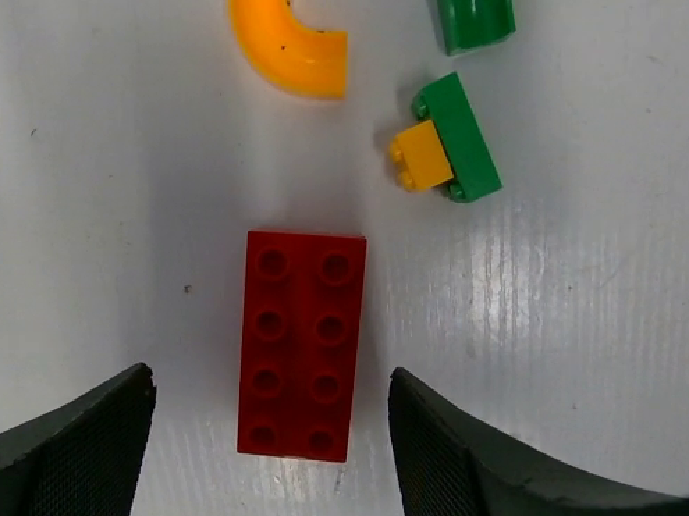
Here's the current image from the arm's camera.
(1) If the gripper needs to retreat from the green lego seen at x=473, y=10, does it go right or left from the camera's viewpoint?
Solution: Left.
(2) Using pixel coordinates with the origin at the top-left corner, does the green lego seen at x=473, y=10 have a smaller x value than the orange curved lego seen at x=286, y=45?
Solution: No.
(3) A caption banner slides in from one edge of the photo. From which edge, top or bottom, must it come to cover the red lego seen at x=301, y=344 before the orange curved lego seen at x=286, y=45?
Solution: Bottom.
